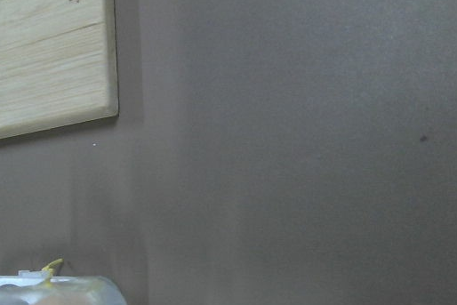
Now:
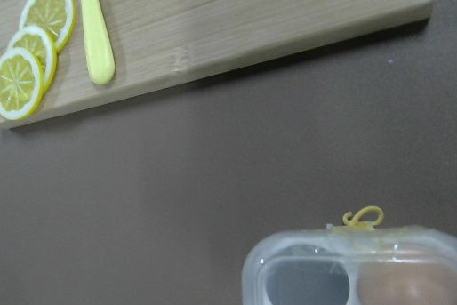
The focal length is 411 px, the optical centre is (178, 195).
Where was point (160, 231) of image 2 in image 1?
out of view
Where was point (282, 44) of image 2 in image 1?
[20, 126]
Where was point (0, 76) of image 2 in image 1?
out of view
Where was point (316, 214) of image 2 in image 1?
[43, 259]
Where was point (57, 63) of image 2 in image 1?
out of view
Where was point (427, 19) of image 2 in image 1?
[115, 115]
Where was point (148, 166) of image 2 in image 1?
out of view
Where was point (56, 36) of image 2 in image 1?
out of view
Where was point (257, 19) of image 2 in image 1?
[4, 104]
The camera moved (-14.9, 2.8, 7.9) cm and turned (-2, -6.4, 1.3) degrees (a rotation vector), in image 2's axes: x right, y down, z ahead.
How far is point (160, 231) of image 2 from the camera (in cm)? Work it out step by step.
Same point in image 1: out of view, so can't triangulate
Depth by eye: about 29.2 cm
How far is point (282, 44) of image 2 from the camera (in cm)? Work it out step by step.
Same point in image 1: (20, 126)
Lens distortion: small
With the camera's turn undone = (20, 126) rotated by (2, 6.4, -1.3) degrees = (68, 117)
Disparity in x = 68 - 282 = -214 px
Pixels from centre = 68 - 178 = -110 px
Depth = (focal length * move right - pixels from centre * move ahead) / disparity = (411 * (-14.9) - (-110) * 7.9) / (-214) = (-6123.9 - (-869)) / (-214) = -5254.9 / (-214) = 24.6 cm
